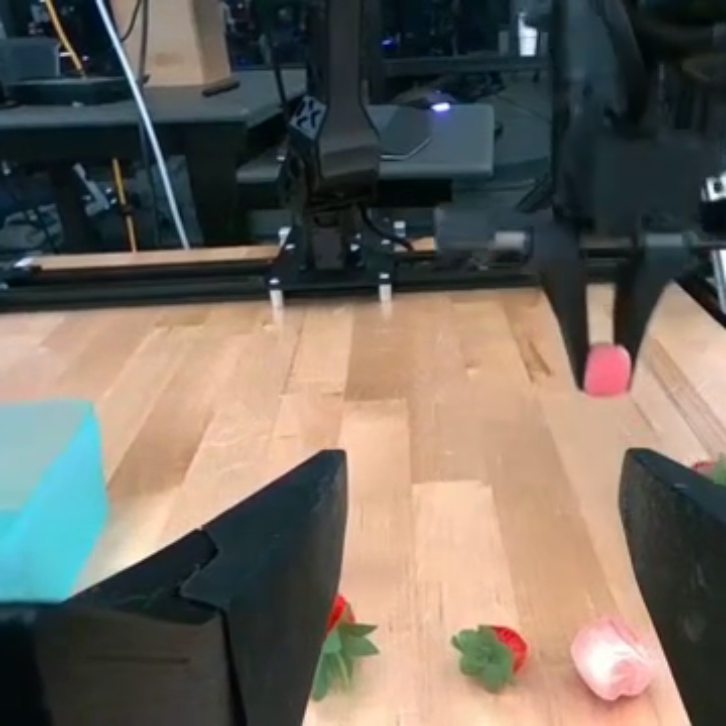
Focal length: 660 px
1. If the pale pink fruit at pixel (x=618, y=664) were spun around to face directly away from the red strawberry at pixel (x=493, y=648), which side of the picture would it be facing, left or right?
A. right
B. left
A. right
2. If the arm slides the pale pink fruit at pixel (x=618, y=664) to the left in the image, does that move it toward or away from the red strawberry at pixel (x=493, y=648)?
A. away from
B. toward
B. toward
